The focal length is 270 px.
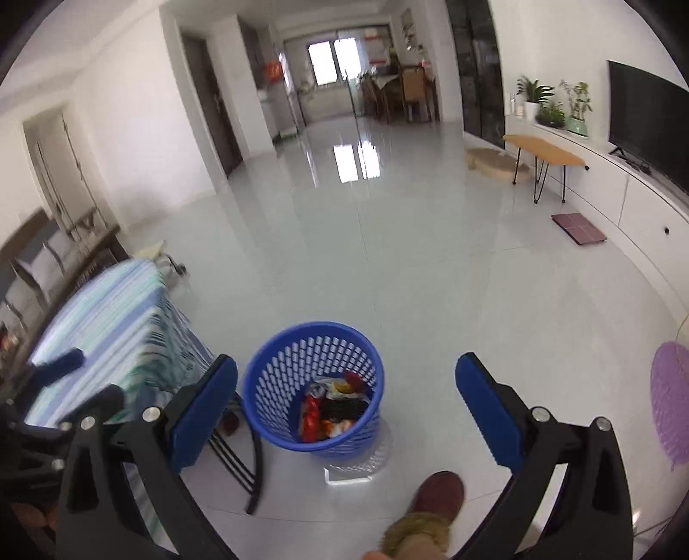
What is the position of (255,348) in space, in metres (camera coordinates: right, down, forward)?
(-0.296, 0.208, 0.832)

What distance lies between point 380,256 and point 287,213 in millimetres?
779

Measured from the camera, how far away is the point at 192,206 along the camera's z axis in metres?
2.27

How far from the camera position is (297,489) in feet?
1.55

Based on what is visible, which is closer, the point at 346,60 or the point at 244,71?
the point at 244,71

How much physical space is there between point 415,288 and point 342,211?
0.73 metres

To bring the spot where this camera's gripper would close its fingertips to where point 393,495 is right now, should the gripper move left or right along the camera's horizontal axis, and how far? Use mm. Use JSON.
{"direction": "right", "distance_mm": 105}

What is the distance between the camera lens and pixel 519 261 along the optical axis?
0.87m

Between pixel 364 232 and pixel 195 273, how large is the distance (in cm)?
92.7

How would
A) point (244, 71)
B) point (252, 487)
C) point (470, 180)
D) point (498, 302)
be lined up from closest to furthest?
point (252, 487) → point (498, 302) → point (470, 180) → point (244, 71)

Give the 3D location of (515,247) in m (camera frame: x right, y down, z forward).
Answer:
(0.712, -0.158, 0.933)

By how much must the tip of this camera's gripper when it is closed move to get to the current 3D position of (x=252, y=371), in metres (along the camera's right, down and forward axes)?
(-0.173, 0.125, 0.330)

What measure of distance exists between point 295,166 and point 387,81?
6.694ft

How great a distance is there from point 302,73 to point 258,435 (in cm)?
574.3

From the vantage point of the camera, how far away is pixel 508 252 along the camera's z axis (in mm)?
924

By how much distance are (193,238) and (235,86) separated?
2.53 m

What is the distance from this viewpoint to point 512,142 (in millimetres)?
1176

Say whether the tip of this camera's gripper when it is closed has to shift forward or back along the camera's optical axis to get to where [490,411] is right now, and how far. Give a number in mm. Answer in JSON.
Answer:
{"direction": "back", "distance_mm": 54}

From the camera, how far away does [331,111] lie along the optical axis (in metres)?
4.60

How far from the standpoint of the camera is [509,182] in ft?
4.55

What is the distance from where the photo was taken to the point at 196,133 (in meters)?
1.94

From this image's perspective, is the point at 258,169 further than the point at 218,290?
Yes

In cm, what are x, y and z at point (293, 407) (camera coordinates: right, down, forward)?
(-12.0, 28.4, 57.0)

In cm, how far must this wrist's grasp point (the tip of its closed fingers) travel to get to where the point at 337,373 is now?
49.5

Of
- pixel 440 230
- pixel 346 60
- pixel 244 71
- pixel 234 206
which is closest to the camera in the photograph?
pixel 440 230

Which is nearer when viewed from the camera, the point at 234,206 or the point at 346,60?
the point at 234,206

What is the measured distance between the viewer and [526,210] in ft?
3.68
